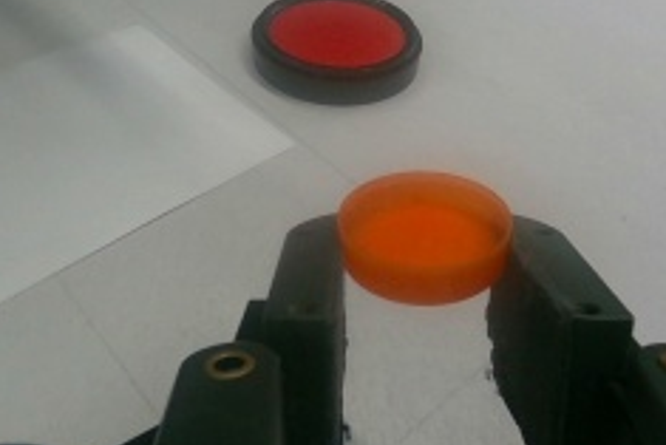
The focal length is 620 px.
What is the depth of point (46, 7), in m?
0.267
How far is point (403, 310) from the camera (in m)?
0.173
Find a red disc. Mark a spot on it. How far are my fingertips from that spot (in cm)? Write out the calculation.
Where the fingertips would meet: at (413, 267), depth ≈ 11.2 cm
Red disc: at (333, 32), depth ≈ 25.0 cm
Forward = object depth - fingertip depth = 25.0 - 11.2 = 13.8 cm
Right of the fingertips ≈ -2.2 cm
Down from the fingertips ≈ -8.7 cm
Distance = √(forward² + right² + down²) = √(13.8² + (-2.2)² + (-8.7)²) = 16.5 cm
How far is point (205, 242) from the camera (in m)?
0.184
